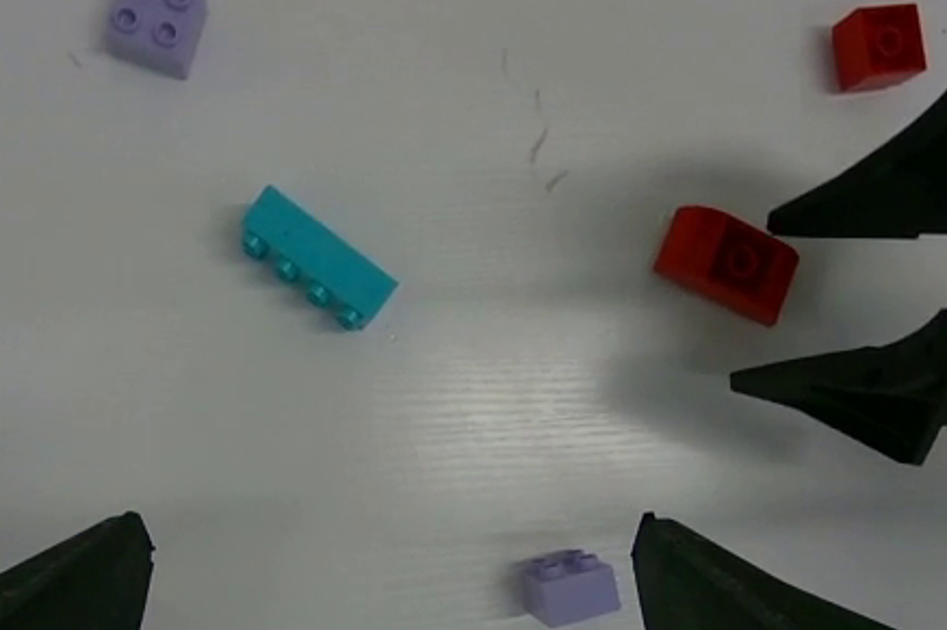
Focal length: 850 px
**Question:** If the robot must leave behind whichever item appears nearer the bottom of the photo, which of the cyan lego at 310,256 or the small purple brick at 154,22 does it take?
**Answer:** the small purple brick

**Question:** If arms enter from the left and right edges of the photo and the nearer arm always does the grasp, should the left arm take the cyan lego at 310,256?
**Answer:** yes

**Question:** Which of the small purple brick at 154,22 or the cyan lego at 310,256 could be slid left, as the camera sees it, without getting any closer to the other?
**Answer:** the small purple brick

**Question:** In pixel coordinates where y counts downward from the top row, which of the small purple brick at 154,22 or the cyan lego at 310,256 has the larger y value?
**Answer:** the cyan lego

